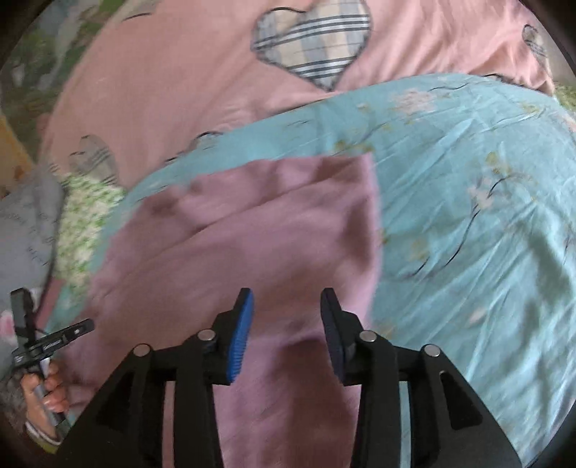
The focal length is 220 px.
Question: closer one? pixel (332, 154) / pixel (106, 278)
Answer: pixel (332, 154)

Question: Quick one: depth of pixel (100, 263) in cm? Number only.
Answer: 40.9

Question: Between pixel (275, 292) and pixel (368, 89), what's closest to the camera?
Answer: pixel (275, 292)

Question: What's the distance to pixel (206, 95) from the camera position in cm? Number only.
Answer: 32.3

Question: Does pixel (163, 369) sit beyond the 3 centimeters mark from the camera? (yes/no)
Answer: Yes.

